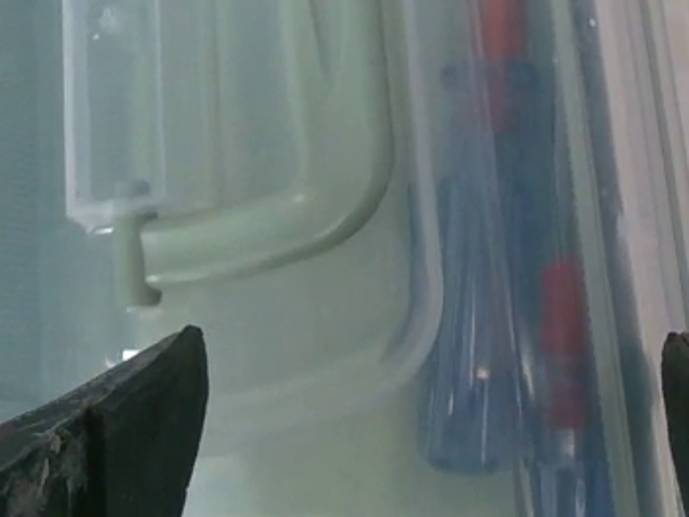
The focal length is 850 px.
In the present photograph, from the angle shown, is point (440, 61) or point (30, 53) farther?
point (30, 53)

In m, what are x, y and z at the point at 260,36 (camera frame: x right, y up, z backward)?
(-0.016, 0.044, -0.170)

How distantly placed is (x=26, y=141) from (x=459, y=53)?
98 mm

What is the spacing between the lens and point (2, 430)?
4.15 inches

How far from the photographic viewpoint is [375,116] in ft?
0.53

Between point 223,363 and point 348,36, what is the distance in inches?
2.65

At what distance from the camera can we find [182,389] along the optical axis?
13.9cm

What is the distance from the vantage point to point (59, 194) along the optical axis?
0.617ft

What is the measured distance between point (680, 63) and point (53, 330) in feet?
0.89

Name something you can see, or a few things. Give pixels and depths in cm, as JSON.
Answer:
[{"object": "top handle", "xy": [252, 51], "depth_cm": 17.0}]

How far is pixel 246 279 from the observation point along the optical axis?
0.17 m

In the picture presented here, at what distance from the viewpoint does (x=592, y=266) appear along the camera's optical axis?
0.501ft

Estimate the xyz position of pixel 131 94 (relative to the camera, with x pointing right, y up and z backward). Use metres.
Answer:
(-0.042, 0.033, -0.176)

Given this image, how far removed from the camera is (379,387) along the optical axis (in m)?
0.16

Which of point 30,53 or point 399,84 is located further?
point 30,53

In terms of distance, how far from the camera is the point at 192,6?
0.577 ft

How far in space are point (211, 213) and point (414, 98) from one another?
45 mm
